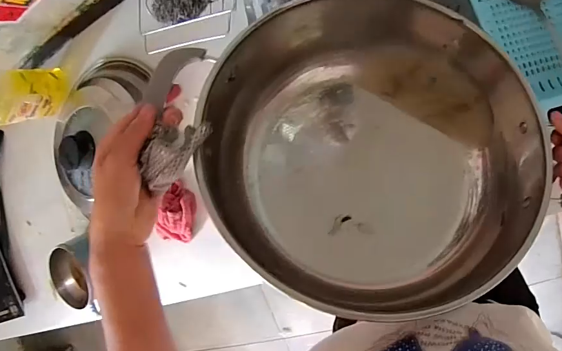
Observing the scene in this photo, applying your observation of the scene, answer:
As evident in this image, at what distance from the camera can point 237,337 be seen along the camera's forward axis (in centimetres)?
167.7

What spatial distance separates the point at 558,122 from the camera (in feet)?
1.081

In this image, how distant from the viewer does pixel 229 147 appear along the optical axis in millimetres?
402

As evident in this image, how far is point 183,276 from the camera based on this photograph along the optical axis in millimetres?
759

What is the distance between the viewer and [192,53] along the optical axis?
36.4 cm

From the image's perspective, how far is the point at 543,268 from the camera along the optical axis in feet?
4.152
